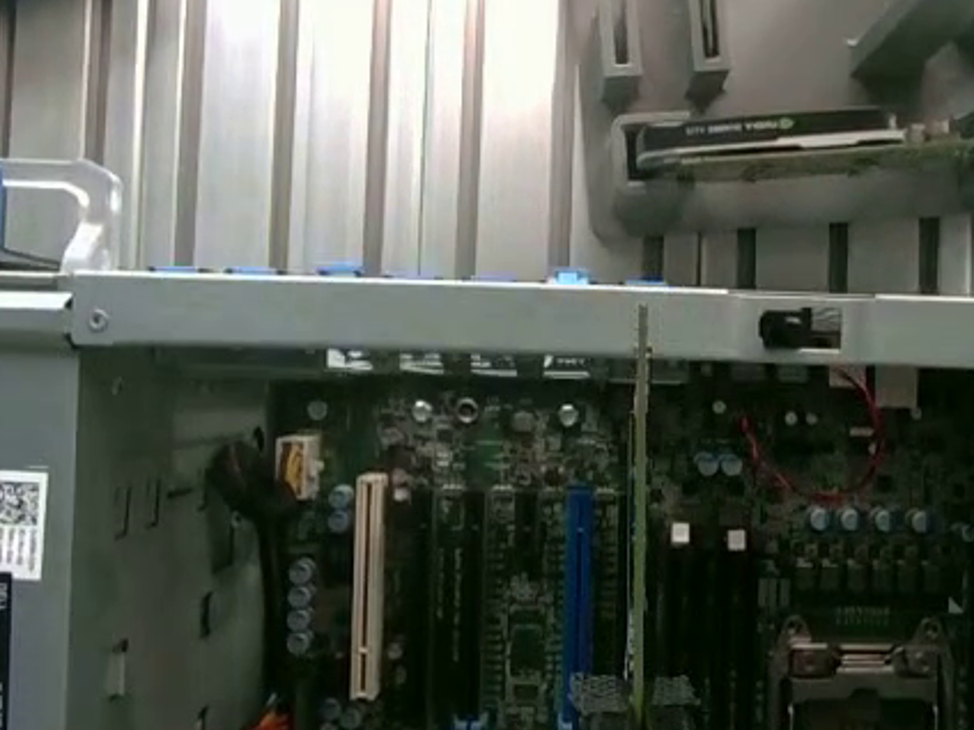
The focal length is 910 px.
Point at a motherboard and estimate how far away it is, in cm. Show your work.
Position in the image: (455, 643)
Endpoints: (273, 595), (964, 590)
Size in pixels = sqrt((964 - 273)^2 + (595 - 590)^2) = 691 px
Real size ≈ 27.8 cm
Distance from the camera = focal length * real size / size in pixels = 910 * 27.8 / 691 = 36.6 cm
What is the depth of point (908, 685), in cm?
35.9
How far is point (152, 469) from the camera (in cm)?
25.9
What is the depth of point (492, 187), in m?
0.38
